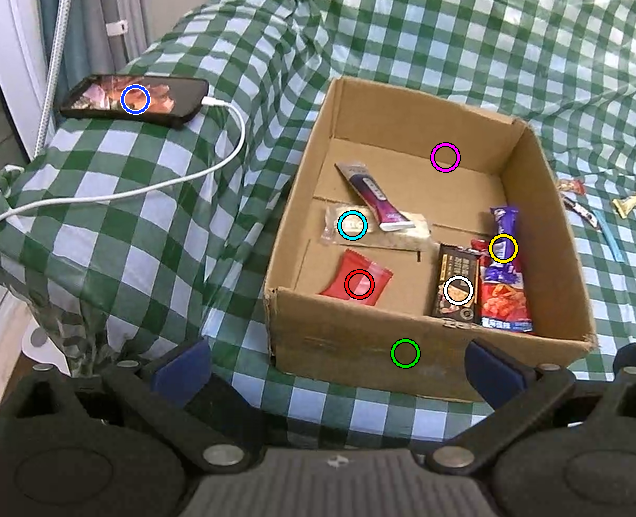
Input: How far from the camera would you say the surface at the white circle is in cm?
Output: 37.3 centimetres or so.
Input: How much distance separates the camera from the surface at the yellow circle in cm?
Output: It's roughly 39.2 centimetres from the lens.
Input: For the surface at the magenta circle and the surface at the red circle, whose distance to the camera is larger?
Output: The surface at the magenta circle is further away.
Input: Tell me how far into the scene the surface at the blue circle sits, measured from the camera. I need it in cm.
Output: Looks like 33.3 centimetres.
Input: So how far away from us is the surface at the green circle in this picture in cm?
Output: That's 29.3 centimetres.
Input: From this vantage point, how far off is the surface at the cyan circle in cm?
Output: 40.4 centimetres, roughly.
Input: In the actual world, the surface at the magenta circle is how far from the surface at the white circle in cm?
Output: Best guess: 23.1 centimetres.
